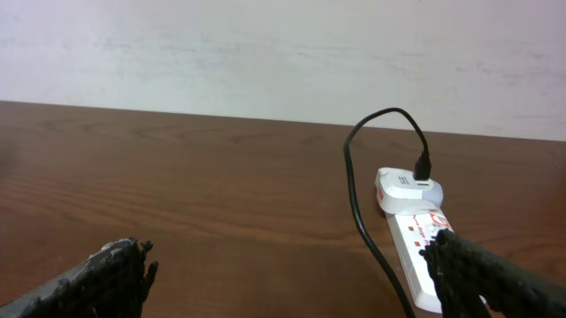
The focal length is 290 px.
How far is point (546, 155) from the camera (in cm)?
51.2
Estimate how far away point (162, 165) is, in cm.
45.6
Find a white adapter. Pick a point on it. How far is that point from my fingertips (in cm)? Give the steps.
Where the fingertips would meet: pixel (279, 263), depth ≈ 9.5 cm
White adapter: pixel (409, 198), depth ≈ 31.8 cm
Ahead = object depth - fingertip depth = 31.8 - 9.5 = 22.3 cm
Right of the fingertips ≈ 14.4 cm
Down from the fingertips ≈ 1.0 cm
Total distance = sqrt(ahead^2 + right^2 + down^2) = sqrt(22.3^2 + 14.4^2 + 1.0^2) = 26.6 cm
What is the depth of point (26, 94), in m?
0.660
